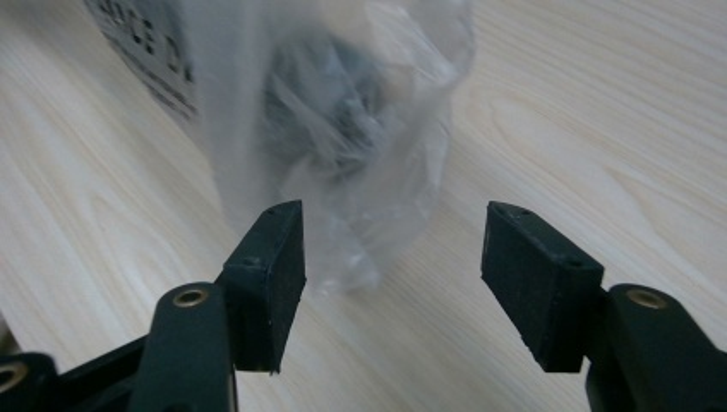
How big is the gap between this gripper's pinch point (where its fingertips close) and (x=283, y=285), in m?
0.043

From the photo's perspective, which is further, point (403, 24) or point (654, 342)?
point (403, 24)

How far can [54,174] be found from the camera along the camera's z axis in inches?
8.47

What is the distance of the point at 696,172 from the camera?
185mm

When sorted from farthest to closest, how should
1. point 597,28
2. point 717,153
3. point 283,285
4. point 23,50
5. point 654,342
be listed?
point 23,50 → point 597,28 → point 717,153 → point 283,285 → point 654,342

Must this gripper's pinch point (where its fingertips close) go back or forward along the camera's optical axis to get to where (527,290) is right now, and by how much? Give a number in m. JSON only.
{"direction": "back", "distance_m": 0.031}

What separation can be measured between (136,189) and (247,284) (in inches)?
6.84

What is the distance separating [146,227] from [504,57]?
227 millimetres

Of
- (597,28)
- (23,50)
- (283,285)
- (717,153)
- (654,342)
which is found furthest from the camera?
(23,50)

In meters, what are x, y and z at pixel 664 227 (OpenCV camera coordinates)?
(0.143, 0.010, 0.175)

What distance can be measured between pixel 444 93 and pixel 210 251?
0.155m

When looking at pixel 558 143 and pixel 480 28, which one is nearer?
pixel 558 143

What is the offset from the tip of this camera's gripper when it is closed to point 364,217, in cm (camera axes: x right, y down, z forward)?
(-0.8, -0.1, 7.5)

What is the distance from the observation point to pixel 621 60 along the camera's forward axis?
0.715 feet

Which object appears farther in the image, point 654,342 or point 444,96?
point 444,96

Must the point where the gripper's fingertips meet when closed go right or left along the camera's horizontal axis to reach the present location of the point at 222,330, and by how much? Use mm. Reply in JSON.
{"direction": "left", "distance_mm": 31}

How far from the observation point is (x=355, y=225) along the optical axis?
0.186 meters

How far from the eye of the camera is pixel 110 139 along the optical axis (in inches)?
8.75

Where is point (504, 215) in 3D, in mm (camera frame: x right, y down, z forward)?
(35, 2, 92)

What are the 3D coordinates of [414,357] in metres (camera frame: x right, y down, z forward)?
(0.022, 0.066, 0.161)

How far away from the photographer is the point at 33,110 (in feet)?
0.778

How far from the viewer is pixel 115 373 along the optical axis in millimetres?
64

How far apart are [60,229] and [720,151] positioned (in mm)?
348

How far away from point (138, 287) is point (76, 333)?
1.30 inches

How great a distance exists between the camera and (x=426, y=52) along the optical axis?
23.0 centimetres

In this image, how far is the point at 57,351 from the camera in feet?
0.564

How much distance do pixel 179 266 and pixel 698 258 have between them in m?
0.245
